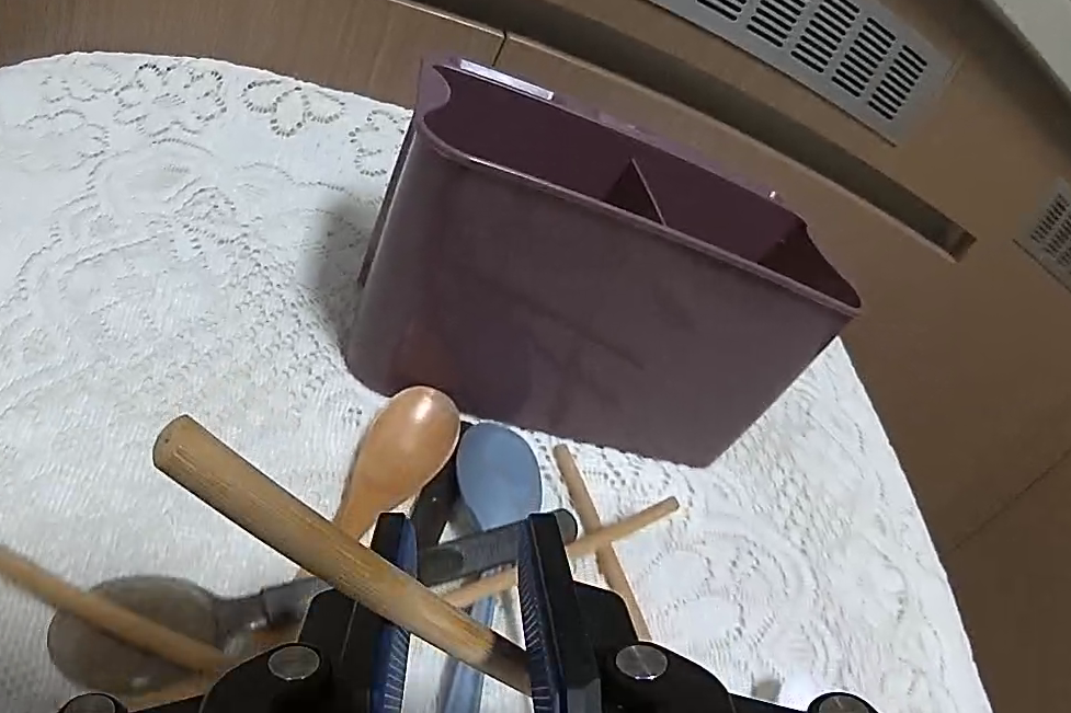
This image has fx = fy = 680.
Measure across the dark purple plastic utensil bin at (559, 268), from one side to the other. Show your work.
True size ≈ 13.0 cm
Edge pixels: (564, 435), (655, 140)
Size in the image = √((655 - 564)² + (435 - 140)²) = 309 px
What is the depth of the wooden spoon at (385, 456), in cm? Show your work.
True size ≈ 2.7 cm
Edge pixels: (362, 440), (424, 485)
Size in the image = √((424 - 362)² + (485 - 440)²) = 77 px
Depth = focal length × true size / size in the image = 680 × 2.7 / 77 = 23.8 cm
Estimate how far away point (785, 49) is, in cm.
35.7
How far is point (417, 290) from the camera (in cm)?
22.4
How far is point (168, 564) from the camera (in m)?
0.179
